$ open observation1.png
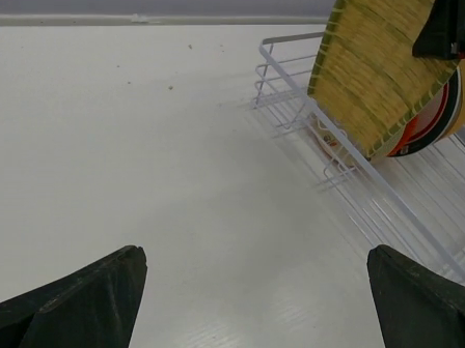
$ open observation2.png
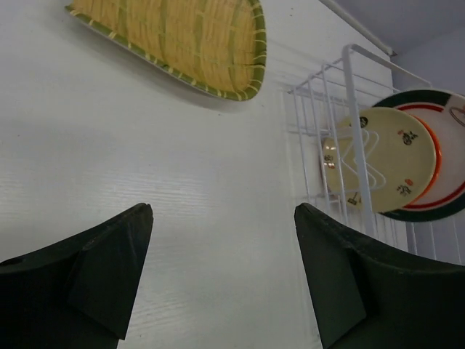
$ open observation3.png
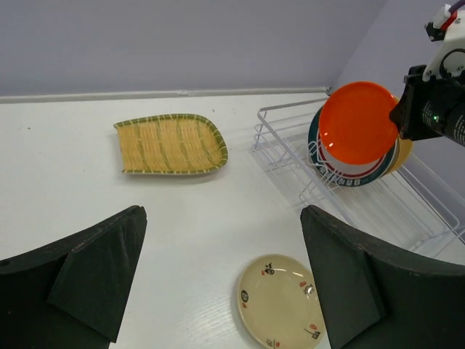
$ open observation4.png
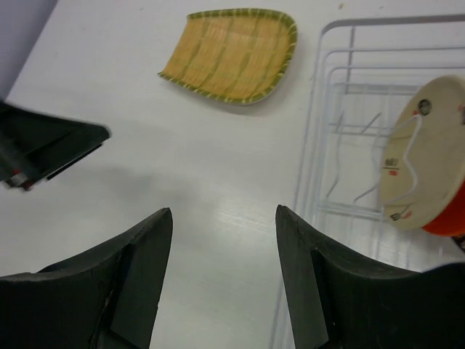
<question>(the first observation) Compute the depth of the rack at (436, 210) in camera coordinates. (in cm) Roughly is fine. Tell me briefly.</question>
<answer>Roughly 61 cm.</answer>
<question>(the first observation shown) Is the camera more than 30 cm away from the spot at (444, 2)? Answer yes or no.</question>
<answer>yes</answer>
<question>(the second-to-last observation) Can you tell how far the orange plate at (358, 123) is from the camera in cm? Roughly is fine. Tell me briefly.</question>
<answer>Somewhere near 54 cm.</answer>
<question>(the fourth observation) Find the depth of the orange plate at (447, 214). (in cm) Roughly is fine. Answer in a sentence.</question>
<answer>The orange plate at (447, 214) sits about 25 cm away.</answer>
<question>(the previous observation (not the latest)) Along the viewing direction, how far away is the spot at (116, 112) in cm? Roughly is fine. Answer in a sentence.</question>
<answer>The camera is 61 cm from the spot at (116, 112).</answer>
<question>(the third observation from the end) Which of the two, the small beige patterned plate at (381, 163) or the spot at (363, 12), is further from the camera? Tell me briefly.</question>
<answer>Looks like the spot at (363, 12).</answer>
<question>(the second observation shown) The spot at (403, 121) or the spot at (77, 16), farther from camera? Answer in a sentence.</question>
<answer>The farther one is the spot at (403, 121).</answer>
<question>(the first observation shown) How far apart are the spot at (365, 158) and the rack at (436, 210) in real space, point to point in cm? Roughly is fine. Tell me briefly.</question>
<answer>About 20 cm.</answer>
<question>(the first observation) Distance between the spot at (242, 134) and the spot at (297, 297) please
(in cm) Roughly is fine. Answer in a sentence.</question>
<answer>That's roughly 25 cm.</answer>
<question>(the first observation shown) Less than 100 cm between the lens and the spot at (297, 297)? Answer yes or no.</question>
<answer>yes</answer>
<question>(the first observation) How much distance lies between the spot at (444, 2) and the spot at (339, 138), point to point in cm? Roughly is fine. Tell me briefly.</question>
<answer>Estimated: 18 cm.</answer>
